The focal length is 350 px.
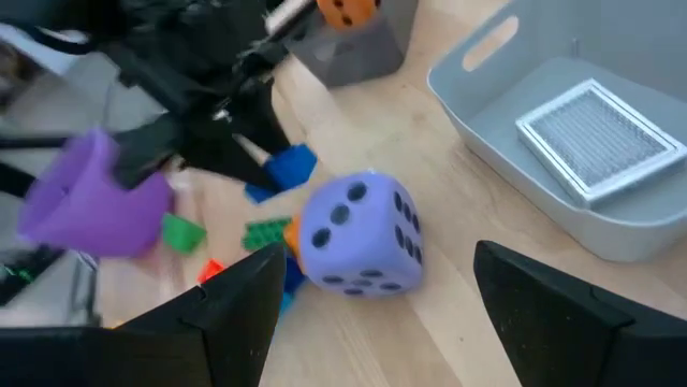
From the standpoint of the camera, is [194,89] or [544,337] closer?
[544,337]

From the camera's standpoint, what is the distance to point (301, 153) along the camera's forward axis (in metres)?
0.277

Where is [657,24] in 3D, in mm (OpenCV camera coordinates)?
(214, -117, 236)

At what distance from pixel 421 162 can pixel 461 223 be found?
0.079m

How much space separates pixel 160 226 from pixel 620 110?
562mm

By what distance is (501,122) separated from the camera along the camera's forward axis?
1.042 ft

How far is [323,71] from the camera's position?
0.451 metres

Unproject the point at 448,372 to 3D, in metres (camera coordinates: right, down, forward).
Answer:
(0.073, 0.126, 0.245)

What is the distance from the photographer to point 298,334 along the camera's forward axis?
0.321m

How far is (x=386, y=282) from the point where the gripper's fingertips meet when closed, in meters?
0.161

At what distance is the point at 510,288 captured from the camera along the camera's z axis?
0.085m

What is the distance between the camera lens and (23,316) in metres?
2.649

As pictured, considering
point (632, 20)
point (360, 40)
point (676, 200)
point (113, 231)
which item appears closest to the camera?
point (676, 200)

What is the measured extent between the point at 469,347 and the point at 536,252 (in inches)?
3.35

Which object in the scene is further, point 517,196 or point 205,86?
point 517,196

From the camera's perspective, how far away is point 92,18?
216 millimetres

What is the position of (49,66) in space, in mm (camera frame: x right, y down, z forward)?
(-3812, -1670, 4429)

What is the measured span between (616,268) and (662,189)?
6.2cm

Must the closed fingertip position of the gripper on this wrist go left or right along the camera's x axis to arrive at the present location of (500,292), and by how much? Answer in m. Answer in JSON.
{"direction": "right", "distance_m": 0.030}

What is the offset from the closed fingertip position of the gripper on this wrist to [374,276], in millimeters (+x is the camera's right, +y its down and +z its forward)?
(11, 40, 142)

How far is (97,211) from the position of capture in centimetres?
44.0

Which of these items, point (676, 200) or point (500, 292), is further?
point (676, 200)

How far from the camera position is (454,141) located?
33.7cm

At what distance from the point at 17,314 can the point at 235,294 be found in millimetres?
3775

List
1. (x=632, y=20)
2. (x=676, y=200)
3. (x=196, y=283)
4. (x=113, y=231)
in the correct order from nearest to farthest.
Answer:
(x=676, y=200), (x=632, y=20), (x=196, y=283), (x=113, y=231)

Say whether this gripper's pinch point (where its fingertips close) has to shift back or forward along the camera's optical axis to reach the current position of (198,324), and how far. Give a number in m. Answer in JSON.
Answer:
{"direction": "back", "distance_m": 0.051}

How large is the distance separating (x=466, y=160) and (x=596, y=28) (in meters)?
0.143
